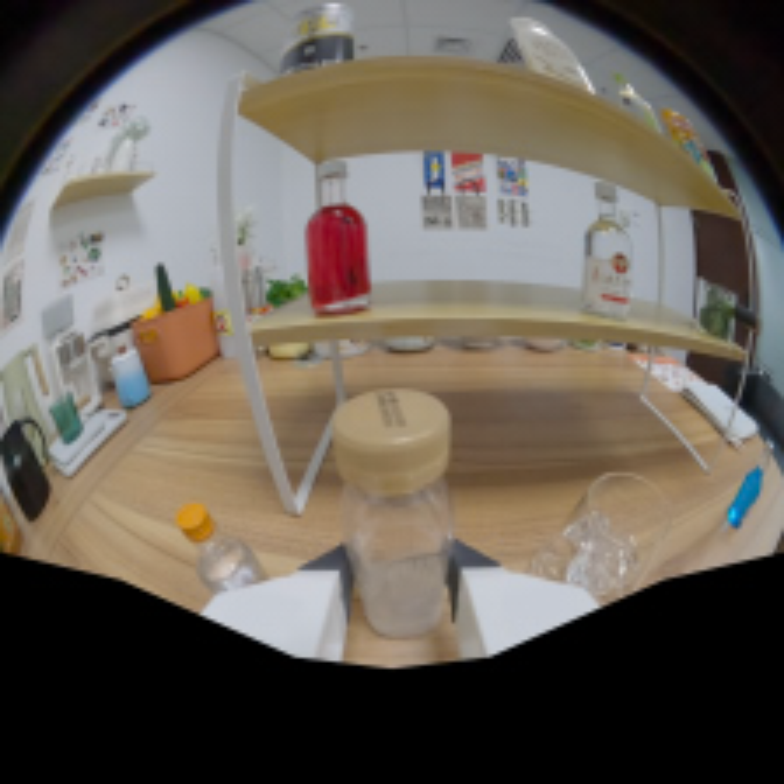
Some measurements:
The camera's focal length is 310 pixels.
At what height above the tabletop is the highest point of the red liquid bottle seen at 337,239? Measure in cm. roughly 25.1 centimetres
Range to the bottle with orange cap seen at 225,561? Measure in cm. roughly 11.7 centimetres
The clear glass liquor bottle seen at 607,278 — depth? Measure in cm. roughly 15.0 centimetres
